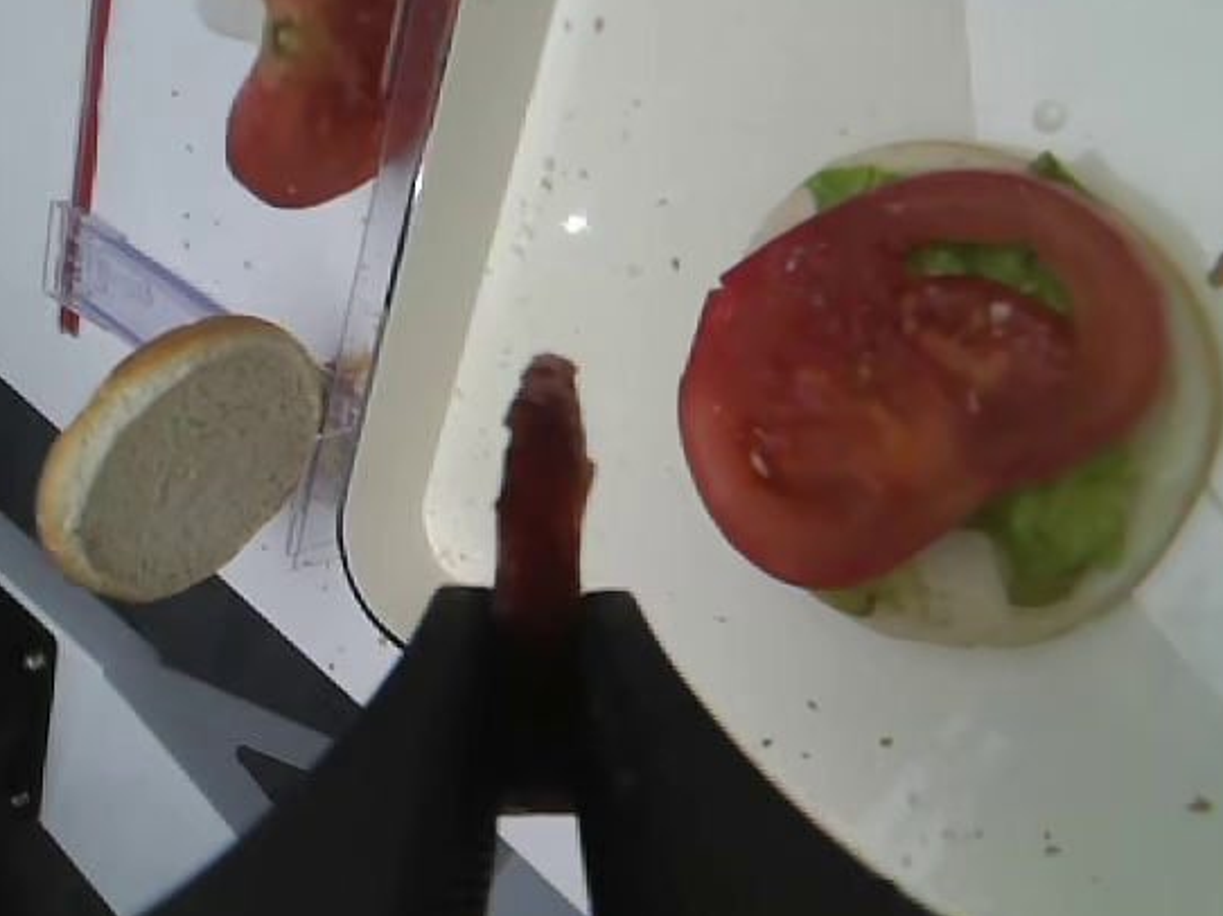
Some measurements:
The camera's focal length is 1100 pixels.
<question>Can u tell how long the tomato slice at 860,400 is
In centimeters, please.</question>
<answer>8.8 centimeters</answer>
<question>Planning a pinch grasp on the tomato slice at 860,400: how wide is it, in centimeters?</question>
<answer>5.8 centimeters</answer>
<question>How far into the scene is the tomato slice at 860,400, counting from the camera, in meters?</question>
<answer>0.202 meters</answer>
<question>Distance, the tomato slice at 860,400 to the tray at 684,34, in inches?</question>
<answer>3.7 inches</answer>
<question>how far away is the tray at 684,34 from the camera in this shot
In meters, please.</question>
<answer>0.245 meters</answer>
